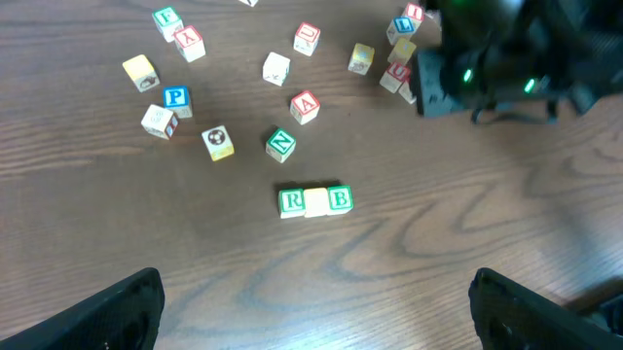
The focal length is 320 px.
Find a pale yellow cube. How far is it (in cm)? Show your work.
Pixel: (316, 194)
Edges: (316, 189), (317, 216)
Apparent size = sqrt((317 - 316)^2 + (216 - 189)^2) = 27 px
Actual size ≈ 3.4 cm
Depth = focal length * actual size / apparent size = 320 * 3.4 / 27 = 40.3 cm
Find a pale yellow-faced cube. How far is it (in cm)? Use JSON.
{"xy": [362, 57], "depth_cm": 47.2}
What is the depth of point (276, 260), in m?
0.40
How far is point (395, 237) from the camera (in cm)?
43.1
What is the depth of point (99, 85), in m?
0.42
